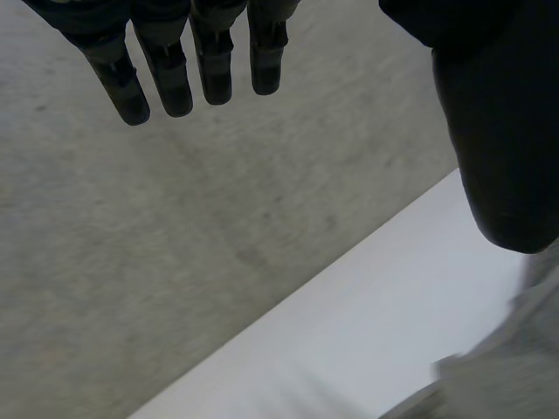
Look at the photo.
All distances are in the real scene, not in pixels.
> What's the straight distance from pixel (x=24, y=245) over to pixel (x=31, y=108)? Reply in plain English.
Just about 21.5 cm.
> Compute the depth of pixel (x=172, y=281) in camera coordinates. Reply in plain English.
Somewhere near 58.4 cm.
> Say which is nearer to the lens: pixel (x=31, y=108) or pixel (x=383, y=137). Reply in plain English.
The nearer one is pixel (x=31, y=108).
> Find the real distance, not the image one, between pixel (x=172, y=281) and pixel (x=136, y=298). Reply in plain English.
Approximately 6.2 cm.
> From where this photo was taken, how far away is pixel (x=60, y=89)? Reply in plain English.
55.1 cm or so.
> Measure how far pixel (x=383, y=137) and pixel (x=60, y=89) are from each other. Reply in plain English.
The distance is about 63.0 cm.
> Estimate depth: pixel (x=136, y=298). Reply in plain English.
It's about 56.1 cm away.
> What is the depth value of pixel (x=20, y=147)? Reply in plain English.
Somewhere near 52.3 cm.
